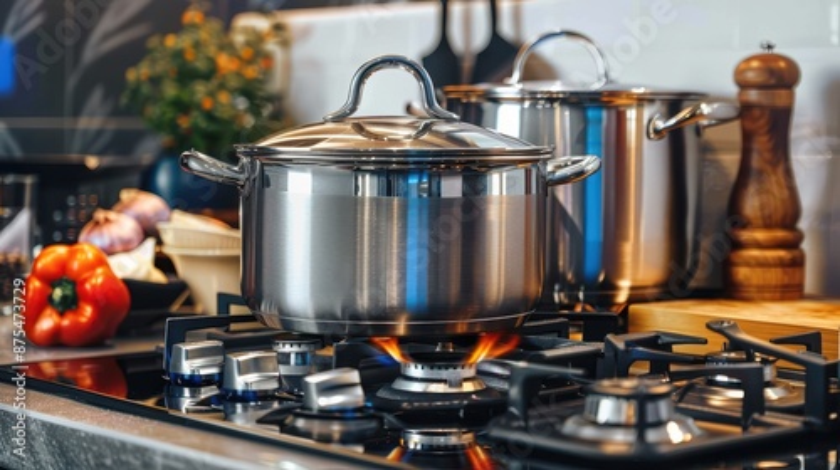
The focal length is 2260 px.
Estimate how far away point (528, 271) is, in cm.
176.1
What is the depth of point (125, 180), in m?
2.714
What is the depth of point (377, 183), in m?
1.712
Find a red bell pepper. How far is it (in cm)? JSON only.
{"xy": [74, 297], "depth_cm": 212.1}
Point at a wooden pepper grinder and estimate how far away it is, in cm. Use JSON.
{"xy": [765, 187], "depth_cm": 207.1}
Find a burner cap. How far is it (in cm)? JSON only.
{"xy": [630, 413], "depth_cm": 151.9}
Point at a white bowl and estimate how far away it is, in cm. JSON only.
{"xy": [199, 237], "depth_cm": 220.0}
